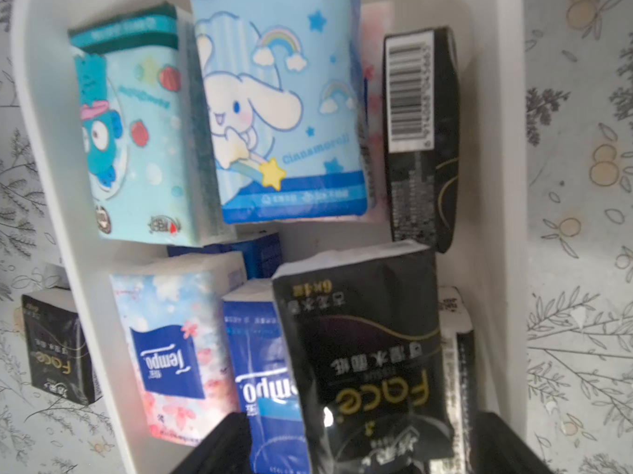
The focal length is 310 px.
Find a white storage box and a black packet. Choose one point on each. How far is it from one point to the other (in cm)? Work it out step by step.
White storage box: pixel (44, 3), depth ~ 10.3 cm
Black packet: pixel (422, 113), depth ~ 9.8 cm
Offset in the image plane ~ 12.9 cm
Depth offset = 10.3 - 9.8 = 0.5 cm
Straight-line distance = sqrt(offset in the image plane**2 + depth offset**2) = sqrt(12.9**2 + 0.5**2) = 12.9 cm
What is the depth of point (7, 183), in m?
0.206
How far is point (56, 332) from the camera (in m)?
0.193
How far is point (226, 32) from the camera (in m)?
0.091
